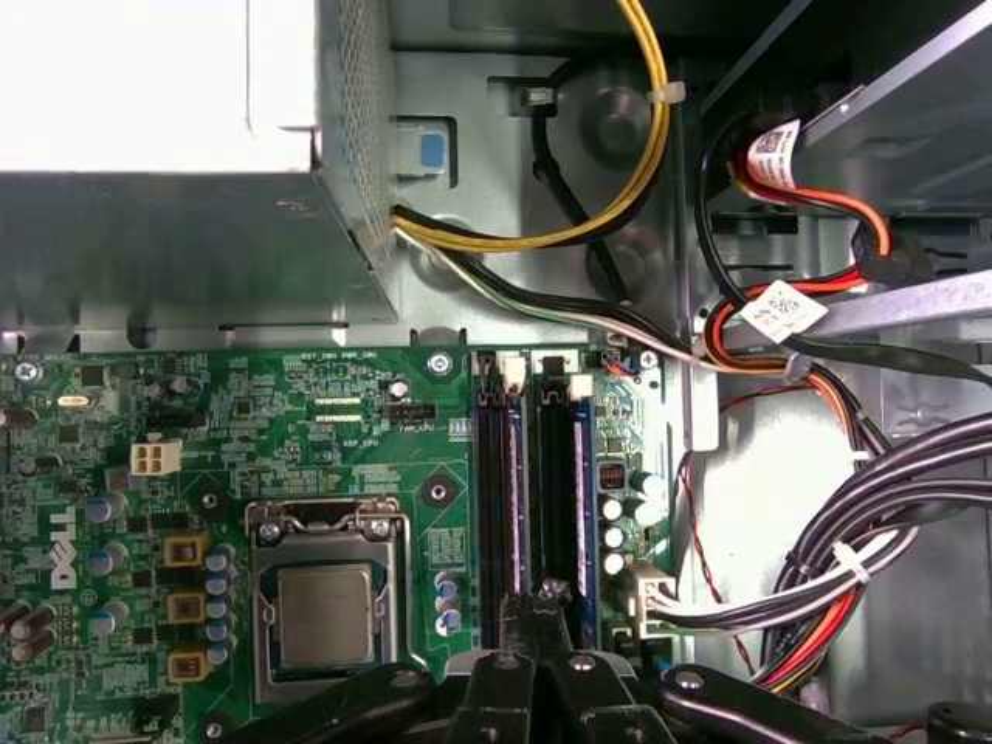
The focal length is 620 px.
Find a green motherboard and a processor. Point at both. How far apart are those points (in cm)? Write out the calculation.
Green motherboard: at (234, 420), depth ~ 20.3 cm
Processor: at (323, 616), depth ~ 19.8 cm
Gap across the image ~ 7.0 cm
Depth gap = 20.3 - 19.8 = 0.5 cm
Straight-line distance = sqrt(gap across the image**2 + depth gap**2) = sqrt(7.0**2 + 0.5**2) = 7.0 cm
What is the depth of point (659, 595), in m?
0.189
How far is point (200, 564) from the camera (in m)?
0.199
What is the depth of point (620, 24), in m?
0.208
